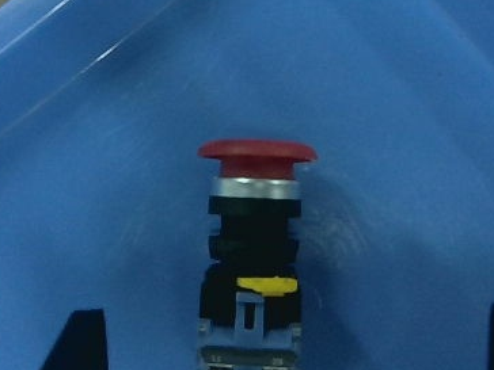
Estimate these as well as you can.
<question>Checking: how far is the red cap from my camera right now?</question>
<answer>approximately 190 millimeters</answer>
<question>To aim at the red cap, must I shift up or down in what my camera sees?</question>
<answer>up</answer>
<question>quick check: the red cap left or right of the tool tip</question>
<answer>left</answer>
